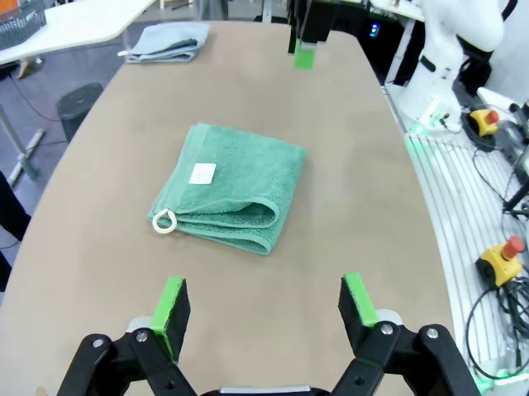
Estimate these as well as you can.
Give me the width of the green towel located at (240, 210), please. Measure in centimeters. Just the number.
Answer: 17
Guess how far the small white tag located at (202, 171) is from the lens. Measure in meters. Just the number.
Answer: 0.39
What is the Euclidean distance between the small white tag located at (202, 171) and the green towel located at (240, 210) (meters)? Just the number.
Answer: 0.08
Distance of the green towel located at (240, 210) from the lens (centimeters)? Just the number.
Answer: 37
